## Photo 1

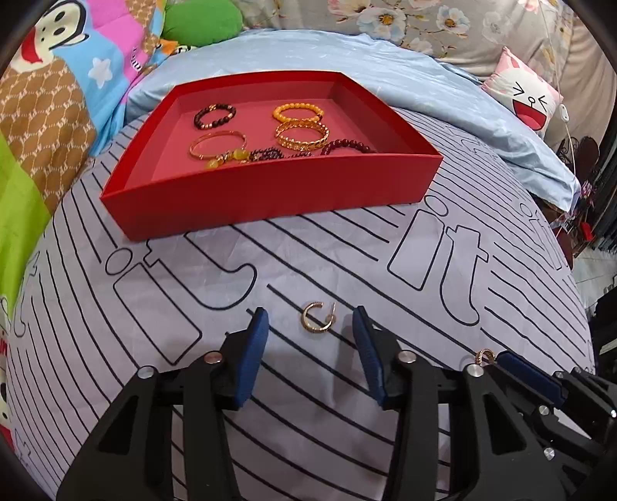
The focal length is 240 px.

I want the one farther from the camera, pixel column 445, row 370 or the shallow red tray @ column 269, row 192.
the shallow red tray @ column 269, row 192
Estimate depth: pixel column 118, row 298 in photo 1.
around 119 millimetres
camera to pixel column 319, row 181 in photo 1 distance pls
around 144 millimetres
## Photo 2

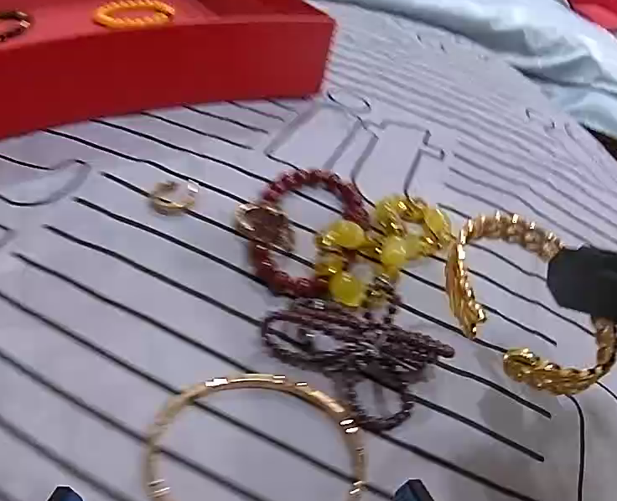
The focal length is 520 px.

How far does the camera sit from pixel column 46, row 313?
around 155 millimetres
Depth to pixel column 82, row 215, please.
around 192 millimetres
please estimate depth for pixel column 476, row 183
around 270 millimetres
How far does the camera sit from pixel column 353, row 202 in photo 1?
around 168 millimetres
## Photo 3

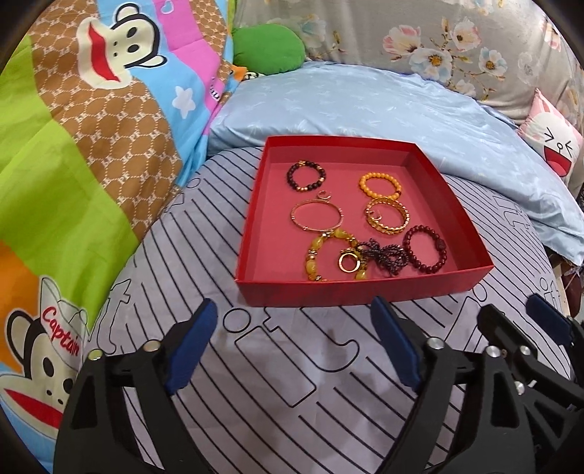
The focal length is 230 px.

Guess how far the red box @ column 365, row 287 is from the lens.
around 164 millimetres
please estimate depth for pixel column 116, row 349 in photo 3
around 158 millimetres
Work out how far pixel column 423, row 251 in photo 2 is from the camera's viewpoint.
around 217 millimetres
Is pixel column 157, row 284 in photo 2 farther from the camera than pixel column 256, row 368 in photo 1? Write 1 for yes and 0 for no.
1
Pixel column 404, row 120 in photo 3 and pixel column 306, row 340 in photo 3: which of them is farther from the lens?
pixel column 404, row 120 in photo 3
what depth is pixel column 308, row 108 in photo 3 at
around 419 millimetres
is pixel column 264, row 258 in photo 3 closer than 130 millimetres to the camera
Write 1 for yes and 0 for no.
0
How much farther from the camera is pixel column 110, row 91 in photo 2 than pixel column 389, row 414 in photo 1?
135 millimetres
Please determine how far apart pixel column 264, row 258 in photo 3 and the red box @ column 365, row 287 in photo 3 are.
around 109 millimetres
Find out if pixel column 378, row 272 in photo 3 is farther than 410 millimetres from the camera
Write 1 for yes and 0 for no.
0
